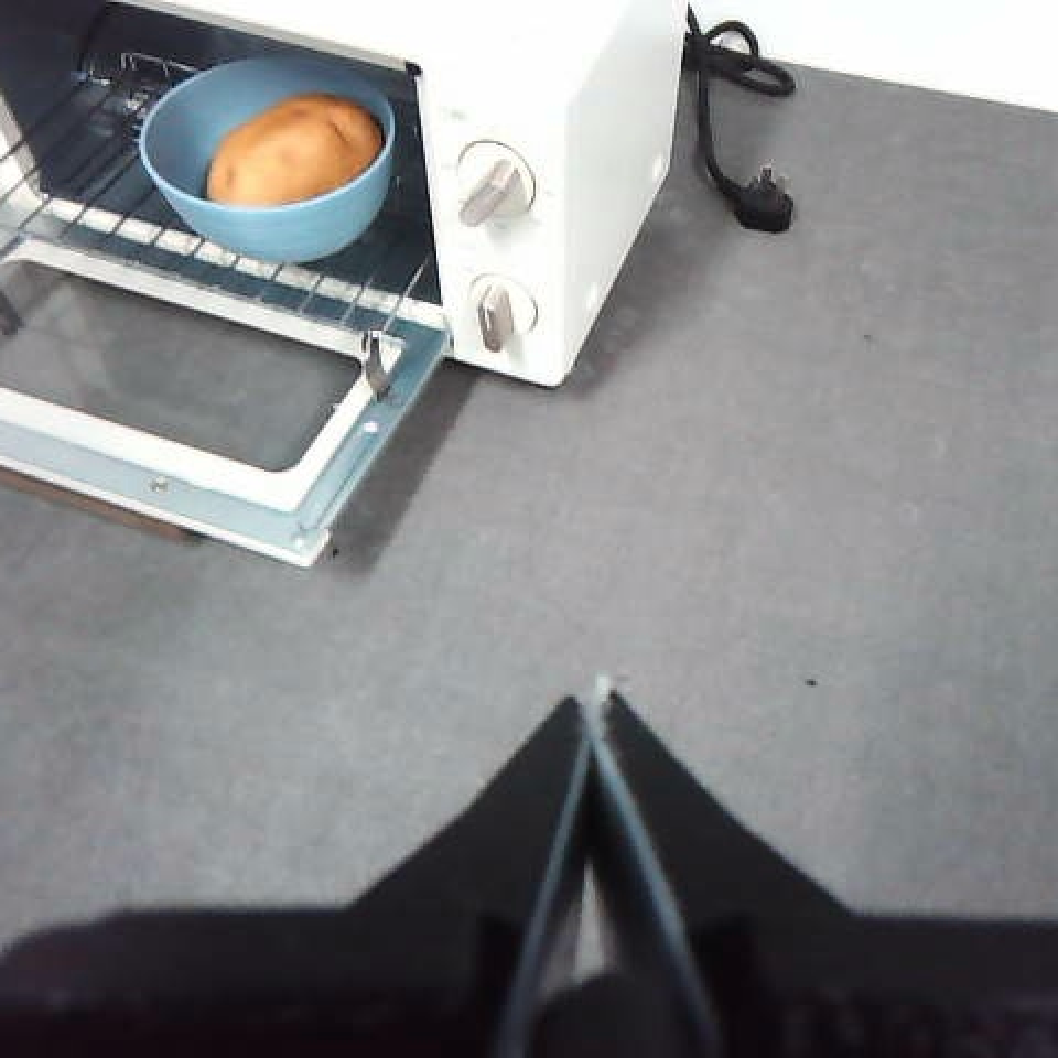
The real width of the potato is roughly 5.0 centimetres.
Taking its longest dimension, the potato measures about 8.5 centimetres.
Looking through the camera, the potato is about 47.2 centimetres away.
